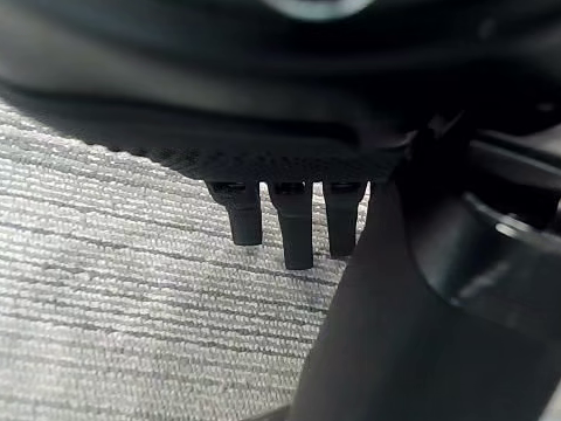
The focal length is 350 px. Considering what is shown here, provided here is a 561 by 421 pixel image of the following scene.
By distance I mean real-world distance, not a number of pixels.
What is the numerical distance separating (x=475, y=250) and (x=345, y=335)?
3.0 cm

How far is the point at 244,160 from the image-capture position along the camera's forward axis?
76mm

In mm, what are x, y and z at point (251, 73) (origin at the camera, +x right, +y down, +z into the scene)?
(-4, -20, 54)

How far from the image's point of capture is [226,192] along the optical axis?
113 mm

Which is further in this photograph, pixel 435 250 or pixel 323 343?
pixel 323 343

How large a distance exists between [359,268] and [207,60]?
0.044 m

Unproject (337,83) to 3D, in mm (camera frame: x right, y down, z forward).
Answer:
(9, -19, 53)

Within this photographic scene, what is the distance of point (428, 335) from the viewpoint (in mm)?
52

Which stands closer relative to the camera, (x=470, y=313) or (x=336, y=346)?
(x=470, y=313)

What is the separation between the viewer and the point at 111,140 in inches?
2.71

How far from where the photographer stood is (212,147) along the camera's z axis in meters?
0.071

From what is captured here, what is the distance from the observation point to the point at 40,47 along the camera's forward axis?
55 mm

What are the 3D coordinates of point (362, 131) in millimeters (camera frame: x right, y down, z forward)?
(14, -14, 61)

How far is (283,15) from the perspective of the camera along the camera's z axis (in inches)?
1.88

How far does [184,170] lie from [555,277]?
0.241 ft

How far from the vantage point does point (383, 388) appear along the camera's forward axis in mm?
58

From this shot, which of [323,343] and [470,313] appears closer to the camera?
[470,313]

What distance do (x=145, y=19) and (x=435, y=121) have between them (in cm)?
4.6

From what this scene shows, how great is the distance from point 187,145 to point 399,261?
0.044m

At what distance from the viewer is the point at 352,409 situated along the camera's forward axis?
6.3cm

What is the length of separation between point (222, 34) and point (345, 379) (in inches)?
2.40
